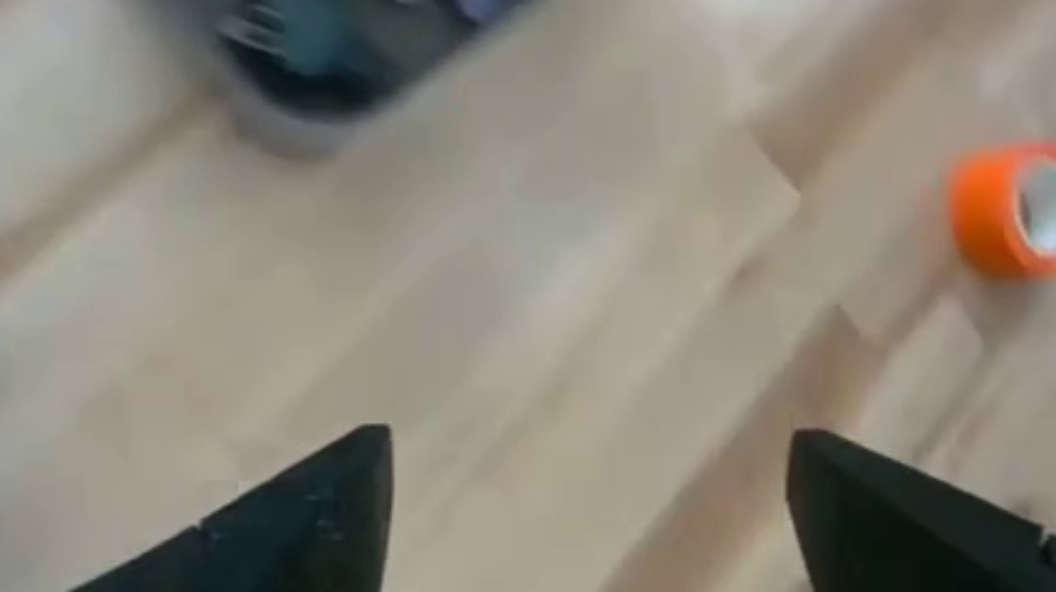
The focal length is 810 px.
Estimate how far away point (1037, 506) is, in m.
0.392
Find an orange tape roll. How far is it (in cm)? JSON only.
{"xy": [1020, 184], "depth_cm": 36.6}
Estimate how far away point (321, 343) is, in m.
0.277
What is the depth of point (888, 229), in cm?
36.4
